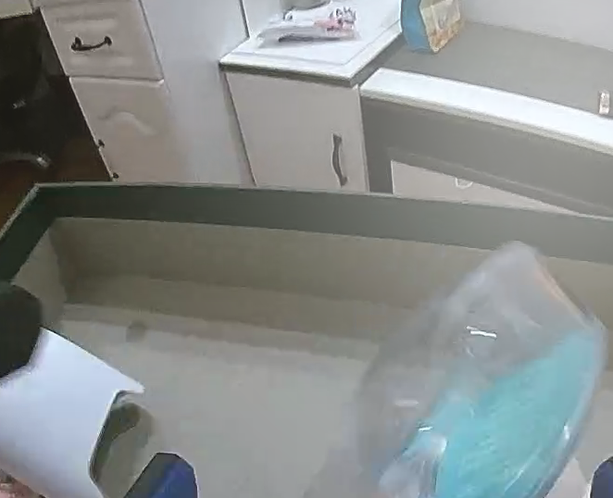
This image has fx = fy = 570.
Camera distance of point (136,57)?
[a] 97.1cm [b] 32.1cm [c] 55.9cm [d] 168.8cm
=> a
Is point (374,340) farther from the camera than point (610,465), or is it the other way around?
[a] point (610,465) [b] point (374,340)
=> b
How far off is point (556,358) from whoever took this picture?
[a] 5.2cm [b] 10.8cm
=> b
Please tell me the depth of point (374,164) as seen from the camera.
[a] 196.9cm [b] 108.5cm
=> b
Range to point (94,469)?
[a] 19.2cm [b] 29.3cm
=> a
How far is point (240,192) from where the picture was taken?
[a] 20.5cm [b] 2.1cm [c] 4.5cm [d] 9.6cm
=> a
